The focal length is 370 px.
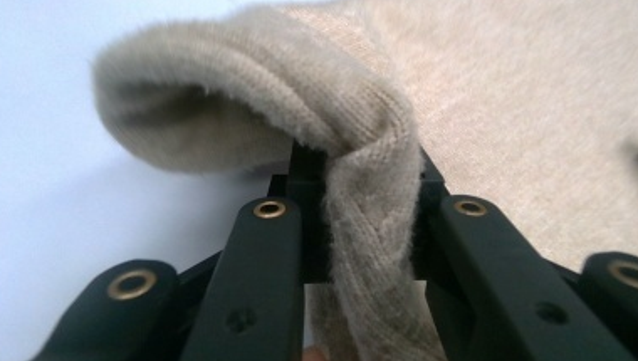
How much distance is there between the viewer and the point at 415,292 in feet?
0.299

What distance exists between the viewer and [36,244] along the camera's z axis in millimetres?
130

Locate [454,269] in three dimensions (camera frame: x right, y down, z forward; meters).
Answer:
(0.027, 0.018, 0.072)

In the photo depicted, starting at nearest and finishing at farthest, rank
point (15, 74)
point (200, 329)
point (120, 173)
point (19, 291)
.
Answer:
1. point (200, 329)
2. point (19, 291)
3. point (120, 173)
4. point (15, 74)

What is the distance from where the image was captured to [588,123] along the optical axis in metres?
0.182

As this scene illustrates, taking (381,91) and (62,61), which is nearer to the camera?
(381,91)

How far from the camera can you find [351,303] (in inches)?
3.52

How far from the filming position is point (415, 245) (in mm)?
90

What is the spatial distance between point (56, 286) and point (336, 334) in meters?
0.095

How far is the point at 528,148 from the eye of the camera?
17.1 centimetres

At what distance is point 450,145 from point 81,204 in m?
0.155

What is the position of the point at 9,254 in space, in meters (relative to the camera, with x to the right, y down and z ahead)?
(-0.106, 0.025, 0.128)

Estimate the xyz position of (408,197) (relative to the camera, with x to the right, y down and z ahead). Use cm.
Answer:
(2.2, 0.4, 8.7)

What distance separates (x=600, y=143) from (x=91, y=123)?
24.0 cm

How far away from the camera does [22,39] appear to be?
186 mm

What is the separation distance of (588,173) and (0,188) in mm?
249

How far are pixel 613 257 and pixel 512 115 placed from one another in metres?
0.128

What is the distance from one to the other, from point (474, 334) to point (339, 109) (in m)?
0.054

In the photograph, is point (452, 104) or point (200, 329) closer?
point (200, 329)

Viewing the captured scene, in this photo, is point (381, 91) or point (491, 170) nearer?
point (381, 91)

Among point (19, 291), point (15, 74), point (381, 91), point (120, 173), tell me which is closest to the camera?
point (381, 91)

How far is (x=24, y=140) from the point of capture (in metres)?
0.153

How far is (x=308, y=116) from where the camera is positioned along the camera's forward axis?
8.8 centimetres
